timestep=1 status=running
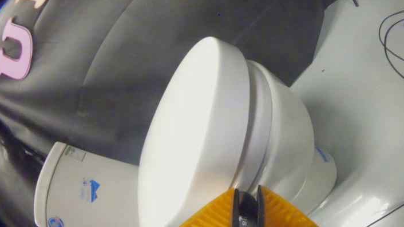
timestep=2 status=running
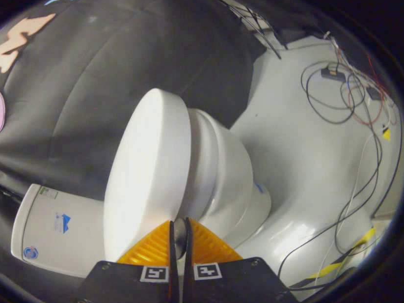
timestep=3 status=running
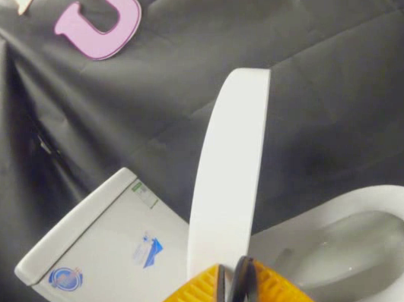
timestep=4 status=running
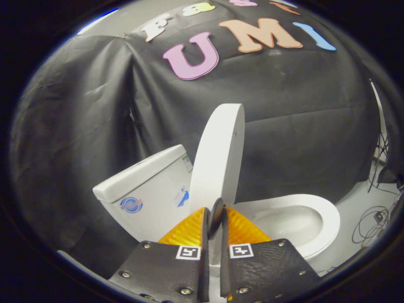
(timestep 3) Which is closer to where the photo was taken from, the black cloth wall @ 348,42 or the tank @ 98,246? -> The tank
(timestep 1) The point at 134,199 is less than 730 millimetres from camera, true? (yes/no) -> Yes
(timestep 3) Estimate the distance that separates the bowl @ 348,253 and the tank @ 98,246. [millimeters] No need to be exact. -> 443 millimetres
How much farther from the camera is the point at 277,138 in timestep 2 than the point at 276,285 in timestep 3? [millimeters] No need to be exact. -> 398 millimetres
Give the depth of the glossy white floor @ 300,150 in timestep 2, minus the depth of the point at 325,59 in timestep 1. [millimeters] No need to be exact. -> -100 millimetres
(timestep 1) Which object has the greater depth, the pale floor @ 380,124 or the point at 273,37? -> The point at 273,37
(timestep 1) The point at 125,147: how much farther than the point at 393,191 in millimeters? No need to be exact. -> 612 millimetres
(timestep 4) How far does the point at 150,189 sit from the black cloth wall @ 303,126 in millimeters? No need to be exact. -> 622 millimetres
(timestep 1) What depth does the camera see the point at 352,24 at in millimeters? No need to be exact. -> 430 millimetres
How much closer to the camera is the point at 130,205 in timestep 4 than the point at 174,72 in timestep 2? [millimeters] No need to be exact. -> 267 millimetres
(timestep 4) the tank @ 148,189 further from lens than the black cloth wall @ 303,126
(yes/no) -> No
